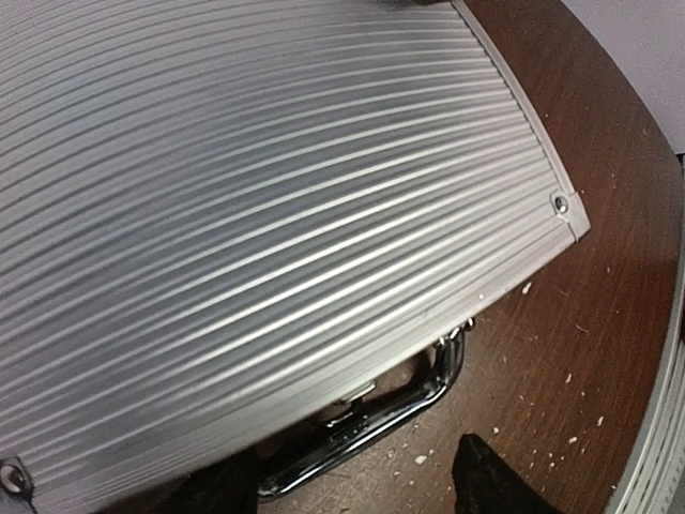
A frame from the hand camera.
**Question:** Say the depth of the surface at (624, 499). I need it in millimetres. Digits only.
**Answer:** 189

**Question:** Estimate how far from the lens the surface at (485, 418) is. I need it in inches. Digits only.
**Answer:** 6.2

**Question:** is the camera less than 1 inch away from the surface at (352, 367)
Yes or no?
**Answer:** No

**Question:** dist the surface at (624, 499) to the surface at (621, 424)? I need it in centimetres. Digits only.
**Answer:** 7.3

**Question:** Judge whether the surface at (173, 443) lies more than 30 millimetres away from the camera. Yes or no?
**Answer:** Yes

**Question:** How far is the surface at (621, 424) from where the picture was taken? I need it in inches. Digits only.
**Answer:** 7.7

